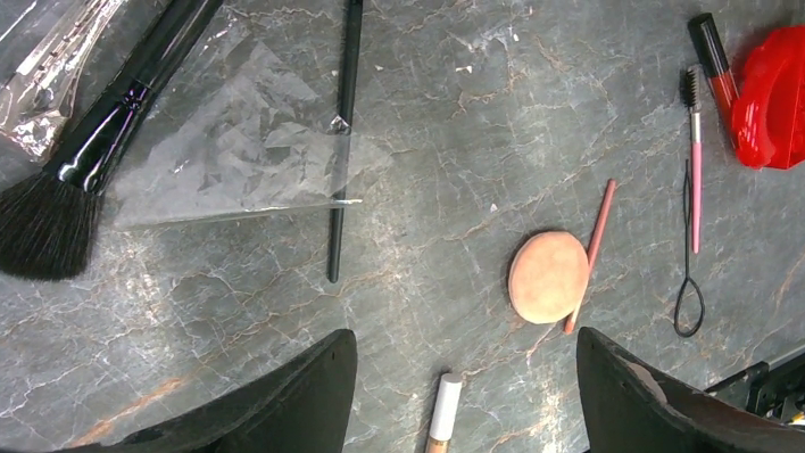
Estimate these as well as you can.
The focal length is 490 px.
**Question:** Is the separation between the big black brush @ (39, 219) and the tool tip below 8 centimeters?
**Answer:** No.

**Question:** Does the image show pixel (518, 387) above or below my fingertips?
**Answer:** Below.

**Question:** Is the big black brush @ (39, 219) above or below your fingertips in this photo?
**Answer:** Above.

